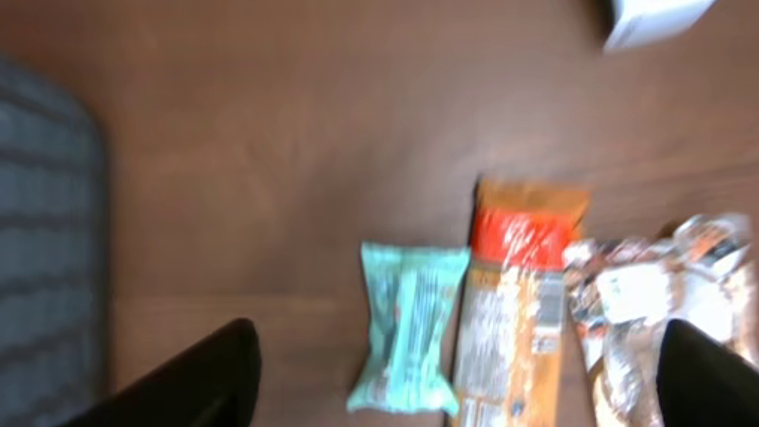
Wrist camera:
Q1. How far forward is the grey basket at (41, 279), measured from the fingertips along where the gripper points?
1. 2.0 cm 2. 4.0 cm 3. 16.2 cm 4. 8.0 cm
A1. 3

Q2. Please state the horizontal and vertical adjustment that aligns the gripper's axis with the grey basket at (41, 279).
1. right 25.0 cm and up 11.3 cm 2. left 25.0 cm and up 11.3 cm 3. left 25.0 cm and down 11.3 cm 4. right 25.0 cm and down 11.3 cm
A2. 3

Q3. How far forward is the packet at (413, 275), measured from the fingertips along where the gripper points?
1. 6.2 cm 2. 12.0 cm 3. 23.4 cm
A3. 3

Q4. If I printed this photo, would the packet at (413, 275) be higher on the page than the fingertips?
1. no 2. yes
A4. 2

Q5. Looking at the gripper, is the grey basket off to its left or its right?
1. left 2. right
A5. 1

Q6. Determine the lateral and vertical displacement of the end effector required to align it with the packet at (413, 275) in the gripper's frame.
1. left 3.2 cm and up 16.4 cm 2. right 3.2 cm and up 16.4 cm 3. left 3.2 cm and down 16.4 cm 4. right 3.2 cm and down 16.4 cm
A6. 3

